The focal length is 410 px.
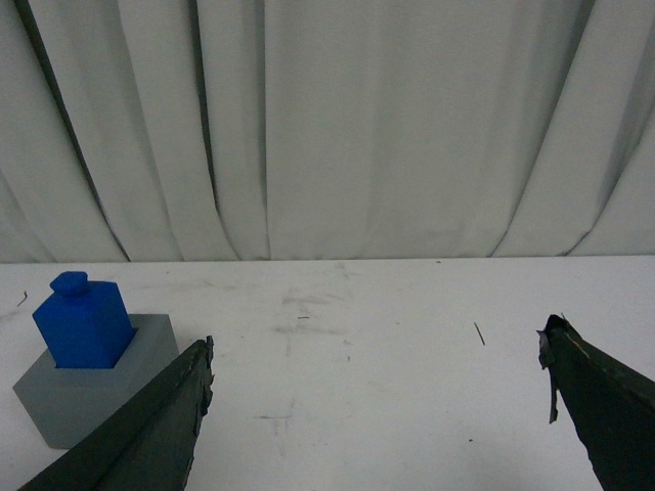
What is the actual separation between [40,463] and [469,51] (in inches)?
23.25

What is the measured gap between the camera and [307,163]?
0.521 meters

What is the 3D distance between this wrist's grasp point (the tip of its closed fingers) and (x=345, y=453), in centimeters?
29.3

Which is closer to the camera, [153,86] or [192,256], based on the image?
[153,86]

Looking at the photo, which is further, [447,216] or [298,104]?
[447,216]

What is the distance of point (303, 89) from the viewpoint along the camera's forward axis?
0.468 metres

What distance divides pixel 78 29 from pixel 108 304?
0.306m

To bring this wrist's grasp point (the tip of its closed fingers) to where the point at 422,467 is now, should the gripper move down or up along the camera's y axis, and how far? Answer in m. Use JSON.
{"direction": "down", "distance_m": 0.160}

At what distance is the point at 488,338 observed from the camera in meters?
0.478

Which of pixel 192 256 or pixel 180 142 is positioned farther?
pixel 192 256

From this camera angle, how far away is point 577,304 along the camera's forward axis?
52.8 cm

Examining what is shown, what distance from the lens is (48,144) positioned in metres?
0.500

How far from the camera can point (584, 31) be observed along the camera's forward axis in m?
0.458

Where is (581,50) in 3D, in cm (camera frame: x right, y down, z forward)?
(29.3, -23.1, 46.5)

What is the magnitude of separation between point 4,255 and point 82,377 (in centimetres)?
42.7

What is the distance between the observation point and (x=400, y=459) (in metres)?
0.345

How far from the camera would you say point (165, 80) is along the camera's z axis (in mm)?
448

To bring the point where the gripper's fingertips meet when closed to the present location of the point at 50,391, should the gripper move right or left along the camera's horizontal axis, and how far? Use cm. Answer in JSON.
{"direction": "left", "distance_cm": 22.6}

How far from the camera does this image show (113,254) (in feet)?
2.016

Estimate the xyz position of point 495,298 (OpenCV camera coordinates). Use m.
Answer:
(0.224, 0.064, 0.542)

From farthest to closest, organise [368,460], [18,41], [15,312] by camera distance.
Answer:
[15,312]
[18,41]
[368,460]

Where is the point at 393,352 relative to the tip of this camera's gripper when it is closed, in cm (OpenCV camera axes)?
(6.6, 9.2, 35.7)

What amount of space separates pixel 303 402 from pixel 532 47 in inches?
18.85

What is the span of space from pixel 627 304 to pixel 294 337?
43.6 centimetres

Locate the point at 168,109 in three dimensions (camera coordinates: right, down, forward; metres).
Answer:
(-0.184, -0.162, 0.466)

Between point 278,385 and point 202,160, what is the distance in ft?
0.940

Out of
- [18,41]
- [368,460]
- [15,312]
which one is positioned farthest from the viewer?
[15,312]
